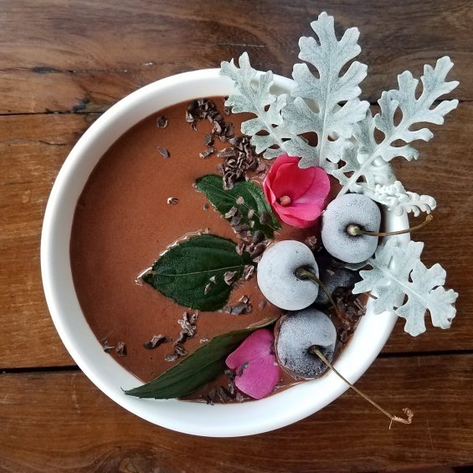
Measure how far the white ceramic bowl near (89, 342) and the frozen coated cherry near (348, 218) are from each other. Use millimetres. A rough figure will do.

108 mm

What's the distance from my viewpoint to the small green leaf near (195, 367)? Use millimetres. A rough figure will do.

355 mm

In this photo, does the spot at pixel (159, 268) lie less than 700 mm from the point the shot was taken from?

yes

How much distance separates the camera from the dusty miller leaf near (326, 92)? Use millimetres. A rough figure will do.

339 mm

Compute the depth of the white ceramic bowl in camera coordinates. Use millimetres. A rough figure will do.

360 mm

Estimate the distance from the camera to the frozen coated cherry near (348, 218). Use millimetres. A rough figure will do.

340 mm

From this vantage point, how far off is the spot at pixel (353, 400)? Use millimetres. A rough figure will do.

406 mm

